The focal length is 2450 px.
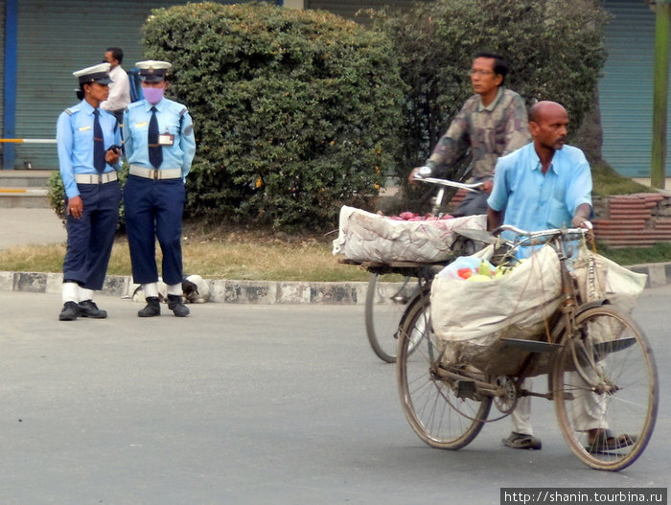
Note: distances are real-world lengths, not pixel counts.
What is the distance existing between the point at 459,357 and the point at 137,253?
348 inches

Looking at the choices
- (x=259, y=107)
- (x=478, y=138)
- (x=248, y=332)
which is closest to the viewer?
(x=478, y=138)

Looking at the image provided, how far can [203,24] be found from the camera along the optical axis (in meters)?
24.3

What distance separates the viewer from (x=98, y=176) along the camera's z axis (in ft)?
60.8

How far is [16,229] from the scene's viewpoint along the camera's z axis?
2922cm

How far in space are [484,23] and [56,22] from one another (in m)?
18.3

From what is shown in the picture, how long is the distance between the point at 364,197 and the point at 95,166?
283 inches

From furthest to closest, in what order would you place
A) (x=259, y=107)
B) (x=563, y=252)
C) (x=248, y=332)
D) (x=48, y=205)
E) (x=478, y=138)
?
1. (x=48, y=205)
2. (x=259, y=107)
3. (x=248, y=332)
4. (x=478, y=138)
5. (x=563, y=252)

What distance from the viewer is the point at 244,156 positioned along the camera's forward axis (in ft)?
80.2

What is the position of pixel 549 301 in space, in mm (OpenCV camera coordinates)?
(871, 199, 9953)

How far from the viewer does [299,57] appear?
24328 mm

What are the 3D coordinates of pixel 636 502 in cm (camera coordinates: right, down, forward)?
(114, 95, 928)

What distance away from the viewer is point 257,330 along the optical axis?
17.9m

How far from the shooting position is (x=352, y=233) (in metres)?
11.9

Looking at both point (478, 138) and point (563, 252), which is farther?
point (478, 138)

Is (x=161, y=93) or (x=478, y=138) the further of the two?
(x=161, y=93)

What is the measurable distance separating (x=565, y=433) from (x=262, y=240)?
15139 mm

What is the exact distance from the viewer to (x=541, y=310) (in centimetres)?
993

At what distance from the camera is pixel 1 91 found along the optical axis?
42.4m

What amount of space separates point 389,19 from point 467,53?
3.42ft

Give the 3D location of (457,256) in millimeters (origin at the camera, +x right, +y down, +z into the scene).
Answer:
(593, 19, 11867)

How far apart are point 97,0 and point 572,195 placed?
3247 centimetres

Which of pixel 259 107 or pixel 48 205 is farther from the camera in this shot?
pixel 48 205
